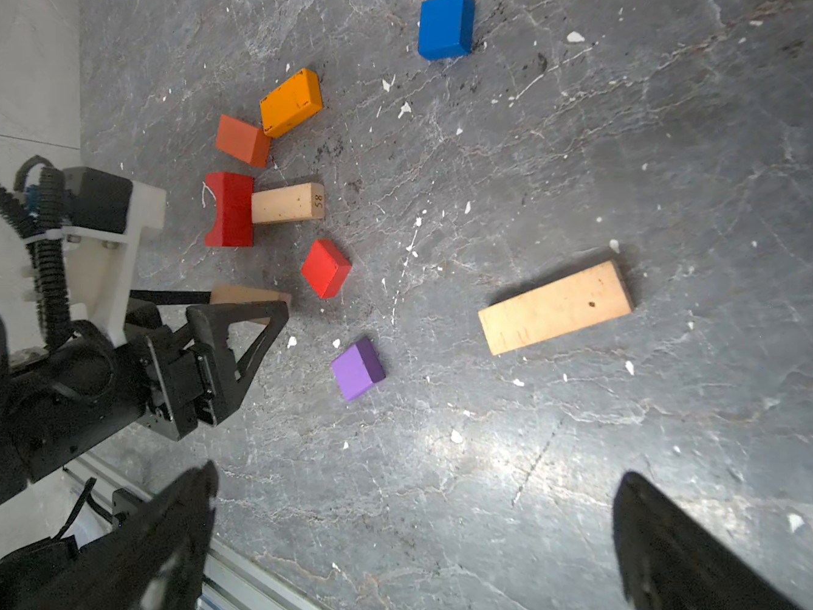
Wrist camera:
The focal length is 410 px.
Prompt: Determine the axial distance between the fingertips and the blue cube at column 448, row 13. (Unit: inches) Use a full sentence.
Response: The axial distance from the jaws to the blue cube at column 448, row 13 is 8.5 inches.

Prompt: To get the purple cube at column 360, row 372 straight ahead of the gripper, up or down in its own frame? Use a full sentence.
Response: In the gripper frame, the vertical direction toward the purple cube at column 360, row 372 is down.

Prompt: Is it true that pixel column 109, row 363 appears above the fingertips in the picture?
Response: Yes.

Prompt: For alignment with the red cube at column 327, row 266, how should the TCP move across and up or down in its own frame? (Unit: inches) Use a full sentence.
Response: The alignment correction needed for the red cube at column 327, row 266 in the end effector's frame is 2.4 inches left and 2.1 inches down.

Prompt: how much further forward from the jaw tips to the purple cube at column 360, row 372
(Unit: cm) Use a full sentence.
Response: The approach depth from the fingertips to the purple cube at column 360, row 372 is about 15.7 centimetres.

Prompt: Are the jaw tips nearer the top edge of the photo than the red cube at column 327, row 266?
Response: No.

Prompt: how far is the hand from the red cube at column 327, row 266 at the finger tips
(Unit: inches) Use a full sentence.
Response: Right now, the red cube at column 327, row 266 is 8.7 inches from the gripper tips.

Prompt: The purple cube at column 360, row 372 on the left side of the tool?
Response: Yes.

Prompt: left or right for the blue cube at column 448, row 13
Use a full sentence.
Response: With respect to the fingers, the blue cube at column 448, row 13 is located on the right.

